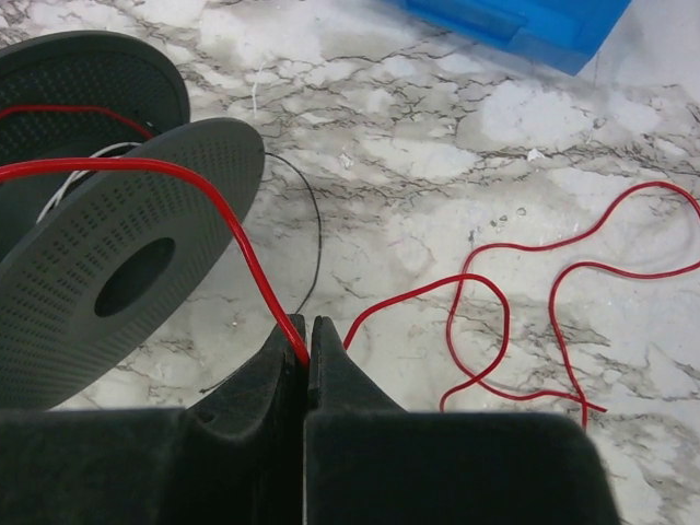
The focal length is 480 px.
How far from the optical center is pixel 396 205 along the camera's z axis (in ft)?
1.07

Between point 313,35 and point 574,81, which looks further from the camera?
point 313,35

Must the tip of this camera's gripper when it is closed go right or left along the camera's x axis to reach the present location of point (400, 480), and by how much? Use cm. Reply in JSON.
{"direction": "right", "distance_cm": 1.6}

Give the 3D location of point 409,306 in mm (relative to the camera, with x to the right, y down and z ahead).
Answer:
(40, 30, 327)

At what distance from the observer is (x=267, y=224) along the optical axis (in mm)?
338

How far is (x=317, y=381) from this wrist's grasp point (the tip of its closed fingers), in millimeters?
58

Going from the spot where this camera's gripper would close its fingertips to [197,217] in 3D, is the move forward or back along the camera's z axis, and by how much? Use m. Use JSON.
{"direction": "forward", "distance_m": 0.080}

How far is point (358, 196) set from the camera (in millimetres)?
328

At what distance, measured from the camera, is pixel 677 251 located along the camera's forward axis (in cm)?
30.3

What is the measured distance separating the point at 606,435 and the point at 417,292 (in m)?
0.15

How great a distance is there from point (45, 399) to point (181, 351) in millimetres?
134

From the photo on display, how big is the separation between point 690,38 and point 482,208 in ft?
0.52

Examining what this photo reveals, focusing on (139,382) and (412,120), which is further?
(139,382)

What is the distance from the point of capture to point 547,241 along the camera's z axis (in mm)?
313

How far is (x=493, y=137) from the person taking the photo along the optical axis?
315 mm

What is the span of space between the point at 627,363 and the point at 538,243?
0.10 m

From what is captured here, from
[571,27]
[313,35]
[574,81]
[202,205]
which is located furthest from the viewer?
[313,35]

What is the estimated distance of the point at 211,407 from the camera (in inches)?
3.04

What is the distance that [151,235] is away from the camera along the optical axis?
20.5cm

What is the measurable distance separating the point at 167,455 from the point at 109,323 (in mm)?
217

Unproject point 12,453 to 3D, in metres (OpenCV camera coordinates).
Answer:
(-0.023, 0.013, 0.031)

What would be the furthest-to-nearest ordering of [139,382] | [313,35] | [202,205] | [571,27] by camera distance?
[139,382]
[313,35]
[571,27]
[202,205]

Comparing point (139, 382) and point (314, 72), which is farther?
point (139, 382)

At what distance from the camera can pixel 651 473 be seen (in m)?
0.31

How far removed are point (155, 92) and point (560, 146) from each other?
24.4 cm

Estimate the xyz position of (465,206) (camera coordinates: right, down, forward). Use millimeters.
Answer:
(76, -37, 319)

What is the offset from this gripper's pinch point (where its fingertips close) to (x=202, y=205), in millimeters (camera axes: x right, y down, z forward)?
(-59, -47, 77)
